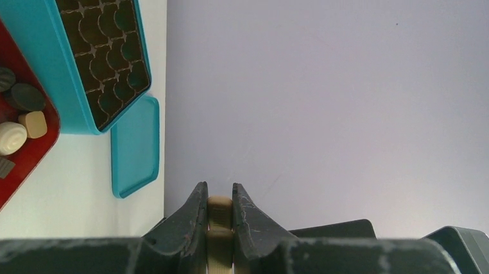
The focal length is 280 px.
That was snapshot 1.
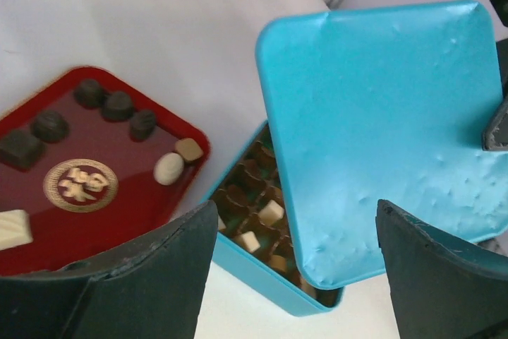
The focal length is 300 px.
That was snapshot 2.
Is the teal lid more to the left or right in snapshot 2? Right.
